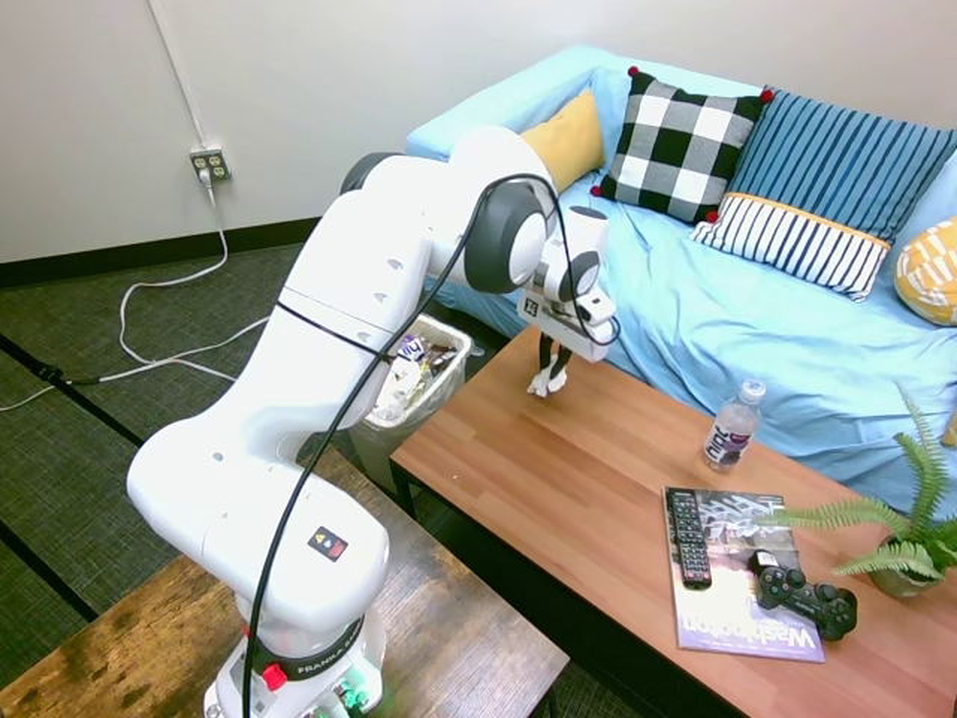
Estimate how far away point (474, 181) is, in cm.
54.0
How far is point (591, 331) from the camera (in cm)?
101.3
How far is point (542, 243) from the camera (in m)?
0.538
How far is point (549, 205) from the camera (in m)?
0.661
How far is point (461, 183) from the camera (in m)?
0.537
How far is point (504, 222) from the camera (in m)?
0.513
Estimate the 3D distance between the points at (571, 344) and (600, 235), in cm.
21.4
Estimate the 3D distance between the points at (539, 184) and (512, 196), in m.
0.113
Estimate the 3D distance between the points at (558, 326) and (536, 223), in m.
0.565
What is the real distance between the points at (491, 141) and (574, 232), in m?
0.349
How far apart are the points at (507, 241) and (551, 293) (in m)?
0.419
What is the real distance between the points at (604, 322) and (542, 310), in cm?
12.9
